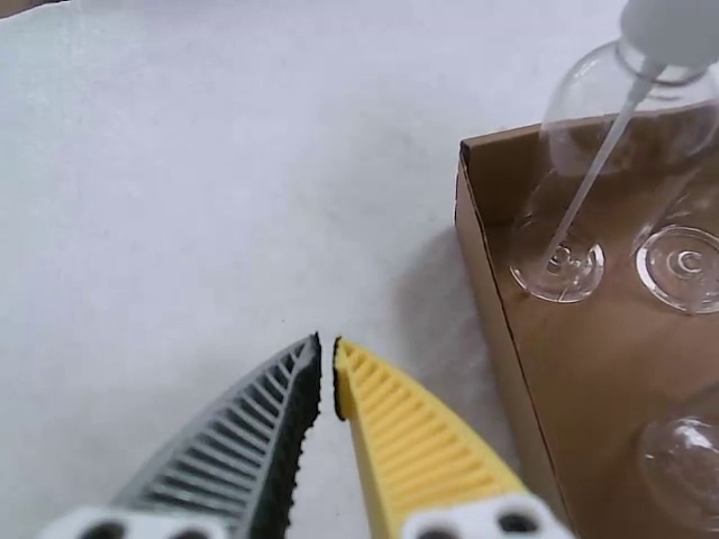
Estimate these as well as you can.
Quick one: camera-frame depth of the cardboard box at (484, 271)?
15.5cm
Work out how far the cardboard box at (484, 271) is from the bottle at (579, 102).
5.2cm
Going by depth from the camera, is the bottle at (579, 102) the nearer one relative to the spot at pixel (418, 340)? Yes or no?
yes
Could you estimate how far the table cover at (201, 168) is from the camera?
21.8cm
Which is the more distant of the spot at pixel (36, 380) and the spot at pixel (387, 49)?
the spot at pixel (387, 49)
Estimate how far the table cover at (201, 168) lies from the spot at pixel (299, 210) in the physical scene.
4.8cm
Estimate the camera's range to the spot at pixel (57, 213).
21.4cm
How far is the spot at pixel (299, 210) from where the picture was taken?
20.7cm
